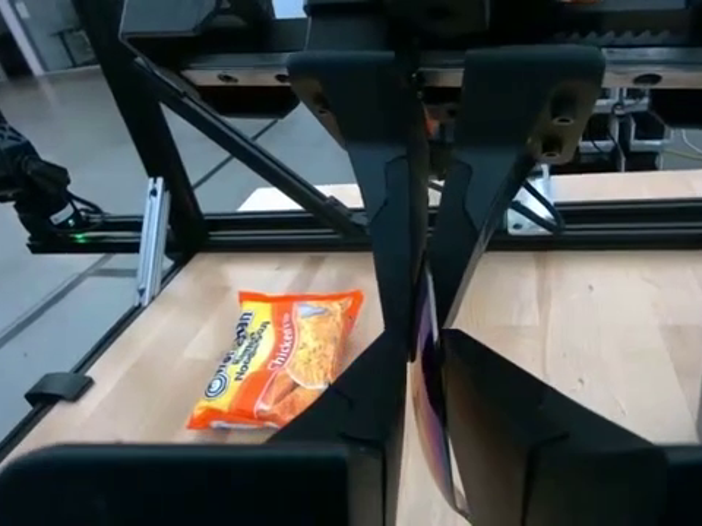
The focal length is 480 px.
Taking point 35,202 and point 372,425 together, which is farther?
point 35,202

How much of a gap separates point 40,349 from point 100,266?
60.5 cm

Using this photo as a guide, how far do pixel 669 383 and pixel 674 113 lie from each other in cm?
27.3

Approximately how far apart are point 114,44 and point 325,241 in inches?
11.66

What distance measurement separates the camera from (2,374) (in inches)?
72.32

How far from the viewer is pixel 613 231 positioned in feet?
1.530

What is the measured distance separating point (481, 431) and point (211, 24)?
0.130 metres

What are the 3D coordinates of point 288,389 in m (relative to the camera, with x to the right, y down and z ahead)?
(-0.045, 0.093, 0.350)

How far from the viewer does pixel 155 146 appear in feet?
1.793

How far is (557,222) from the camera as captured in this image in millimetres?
486

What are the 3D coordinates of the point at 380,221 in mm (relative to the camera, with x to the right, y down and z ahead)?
(8, -10, 119)

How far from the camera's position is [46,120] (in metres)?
4.160

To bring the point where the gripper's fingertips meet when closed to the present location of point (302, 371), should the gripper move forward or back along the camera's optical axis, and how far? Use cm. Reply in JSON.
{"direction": "forward", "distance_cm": 25.2}

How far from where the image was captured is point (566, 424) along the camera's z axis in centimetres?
6.1

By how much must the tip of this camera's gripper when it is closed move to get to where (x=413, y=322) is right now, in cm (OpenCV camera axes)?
(0.0, -0.4, 1.0)

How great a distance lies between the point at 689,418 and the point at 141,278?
54.0cm

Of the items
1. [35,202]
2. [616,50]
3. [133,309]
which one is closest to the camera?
[616,50]

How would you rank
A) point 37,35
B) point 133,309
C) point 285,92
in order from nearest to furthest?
1. point 285,92
2. point 133,309
3. point 37,35

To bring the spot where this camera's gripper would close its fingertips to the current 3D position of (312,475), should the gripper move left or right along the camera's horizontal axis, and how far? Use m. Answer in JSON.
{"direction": "left", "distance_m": 0.019}

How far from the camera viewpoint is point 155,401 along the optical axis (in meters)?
0.413

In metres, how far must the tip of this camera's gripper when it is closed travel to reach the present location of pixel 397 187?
0.039

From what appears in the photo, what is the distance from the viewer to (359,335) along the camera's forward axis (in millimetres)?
436

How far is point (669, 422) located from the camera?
0.995ft

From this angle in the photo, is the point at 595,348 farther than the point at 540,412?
Yes

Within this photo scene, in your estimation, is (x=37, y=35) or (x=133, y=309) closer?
(x=133, y=309)

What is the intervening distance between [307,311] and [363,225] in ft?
0.519

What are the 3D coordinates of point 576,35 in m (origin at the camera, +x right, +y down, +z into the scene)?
(0.055, -0.055, 0.112)
